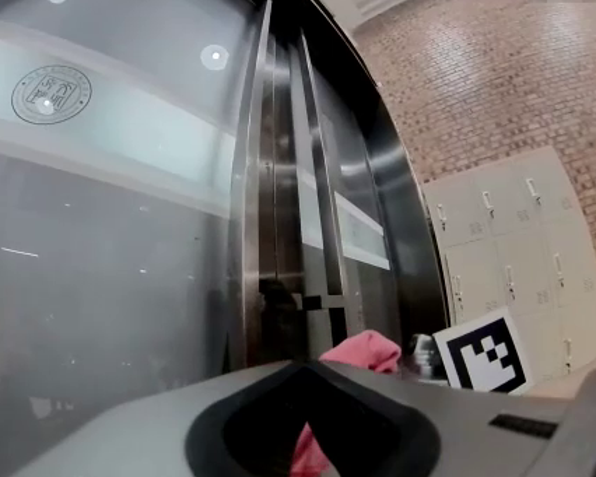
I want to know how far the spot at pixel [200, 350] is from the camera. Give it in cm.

Approximately 25.9 cm

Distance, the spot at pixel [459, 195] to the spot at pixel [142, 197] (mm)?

Approximately 1461 mm

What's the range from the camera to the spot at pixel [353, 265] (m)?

Approximately 0.741 m

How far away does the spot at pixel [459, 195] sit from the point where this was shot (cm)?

Approximately 108.9 cm

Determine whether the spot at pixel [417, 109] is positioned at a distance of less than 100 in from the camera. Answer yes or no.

Yes

